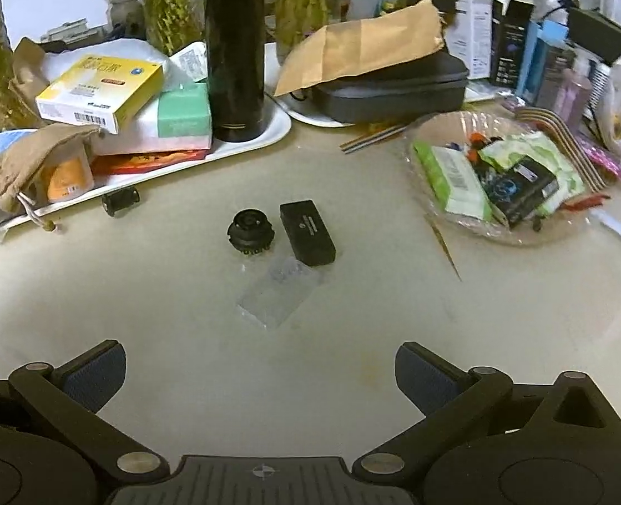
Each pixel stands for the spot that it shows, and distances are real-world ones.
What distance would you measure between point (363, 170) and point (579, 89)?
0.387 metres

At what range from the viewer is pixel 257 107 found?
45.8 centimetres

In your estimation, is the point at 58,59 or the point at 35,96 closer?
the point at 35,96

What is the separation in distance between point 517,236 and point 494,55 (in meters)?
0.397

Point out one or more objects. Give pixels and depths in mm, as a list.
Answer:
- counter [168,314]: 312 mm
- round knob [250,232]: 351 mm
- black flask [236,37]: 386 mm

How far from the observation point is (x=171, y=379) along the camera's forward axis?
0.899 feet

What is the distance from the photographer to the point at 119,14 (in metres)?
0.715

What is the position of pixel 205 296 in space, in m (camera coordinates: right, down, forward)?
(-0.084, 0.036, 0.327)

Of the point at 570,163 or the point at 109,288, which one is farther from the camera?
the point at 570,163

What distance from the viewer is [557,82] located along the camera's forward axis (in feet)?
1.757

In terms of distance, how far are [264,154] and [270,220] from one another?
111 millimetres

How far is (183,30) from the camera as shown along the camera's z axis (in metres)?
0.472

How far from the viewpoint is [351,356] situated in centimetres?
29.9

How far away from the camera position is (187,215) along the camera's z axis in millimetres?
389

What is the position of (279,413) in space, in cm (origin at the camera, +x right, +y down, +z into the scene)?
(-1.9, 10.8, 26.5)

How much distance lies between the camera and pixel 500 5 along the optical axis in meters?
0.529

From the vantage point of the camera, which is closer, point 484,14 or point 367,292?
point 367,292

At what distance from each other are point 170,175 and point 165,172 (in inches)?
1.07
